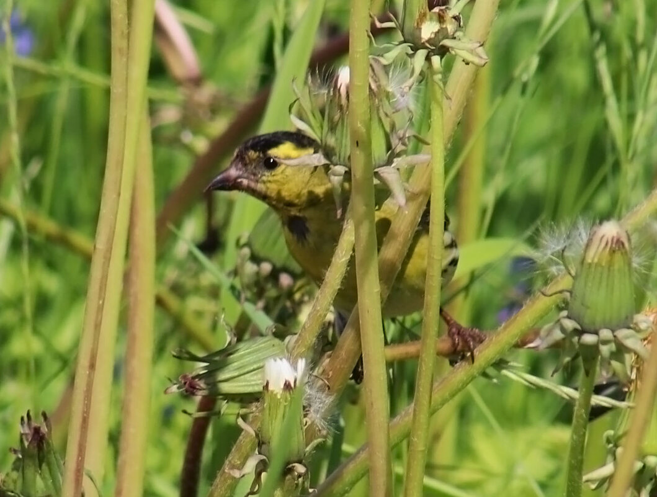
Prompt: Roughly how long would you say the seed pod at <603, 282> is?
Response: About 0.9 in.

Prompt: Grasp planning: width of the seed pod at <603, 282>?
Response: About 0.5 in.

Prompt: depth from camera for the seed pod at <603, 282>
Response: About 14.1 in.

